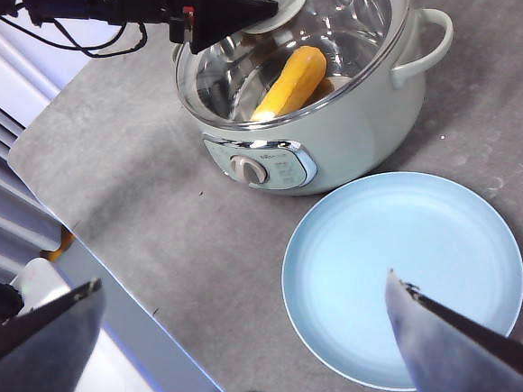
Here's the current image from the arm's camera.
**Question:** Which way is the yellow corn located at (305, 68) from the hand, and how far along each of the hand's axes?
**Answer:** 6.1 cm to the right, 5.7 cm up and 34.8 cm forward

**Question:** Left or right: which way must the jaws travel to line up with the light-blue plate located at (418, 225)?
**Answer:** right

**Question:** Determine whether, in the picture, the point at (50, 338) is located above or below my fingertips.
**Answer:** below

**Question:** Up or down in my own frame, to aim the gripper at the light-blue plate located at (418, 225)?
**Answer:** down

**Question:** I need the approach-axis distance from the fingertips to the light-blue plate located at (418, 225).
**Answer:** 24.1 cm

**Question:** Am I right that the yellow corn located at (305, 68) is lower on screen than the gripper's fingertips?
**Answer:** no

